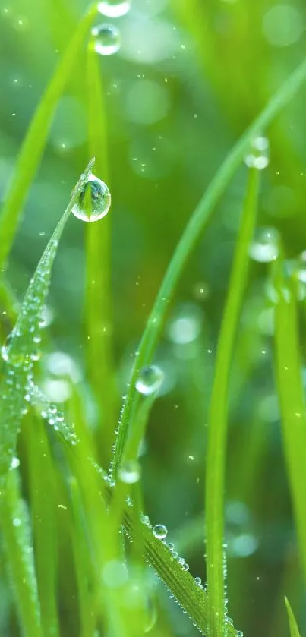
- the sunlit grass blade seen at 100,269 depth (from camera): 9 centimetres.
